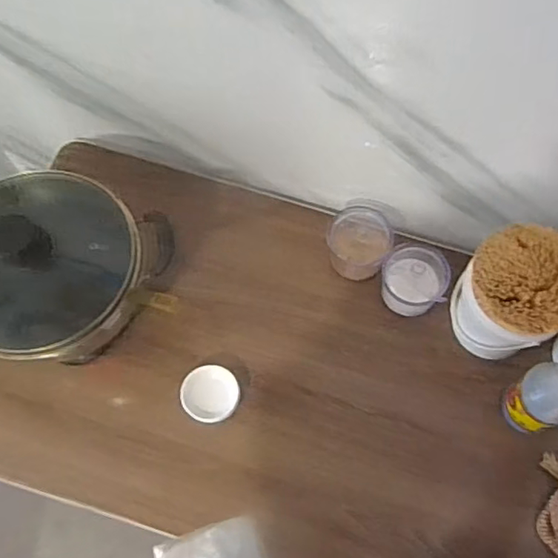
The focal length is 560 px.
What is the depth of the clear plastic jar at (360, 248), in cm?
94.2
